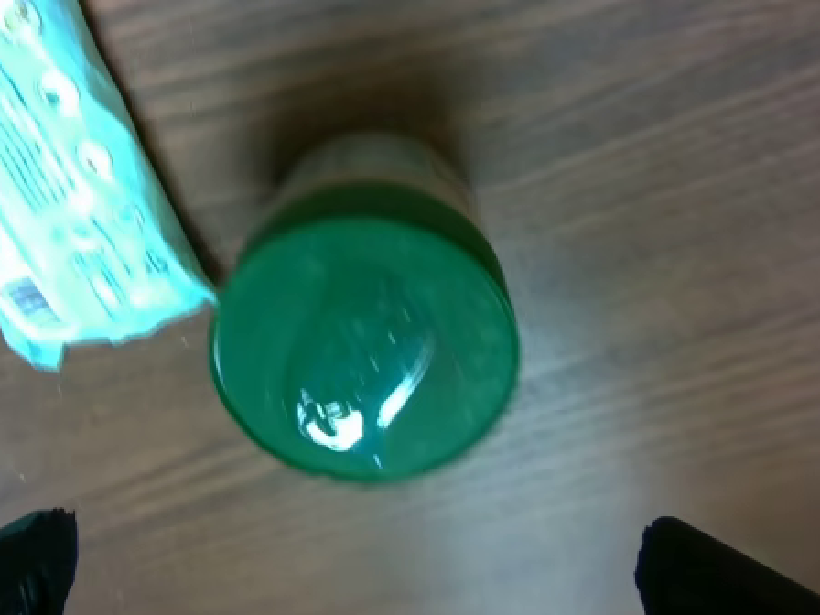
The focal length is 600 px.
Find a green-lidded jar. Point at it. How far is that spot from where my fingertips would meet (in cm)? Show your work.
Where the fingertips would meet: pixel (357, 544), depth ≈ 9.5 cm
Green-lidded jar: pixel (366, 335), depth ≈ 12.2 cm
Forward = object depth - fingertip depth = 12.2 - 9.5 = 2.7 cm
Right of the fingertips ≈ 0.2 cm
Down from the fingertips ≈ -3.3 cm
Straight-line distance = sqrt(forward^2 + right^2 + down^2) = sqrt(2.7^2 + 0.2^2 + (-3.3)^2) = 4.3 cm
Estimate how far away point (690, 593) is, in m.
0.08
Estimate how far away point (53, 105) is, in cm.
16.1
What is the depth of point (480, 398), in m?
0.13
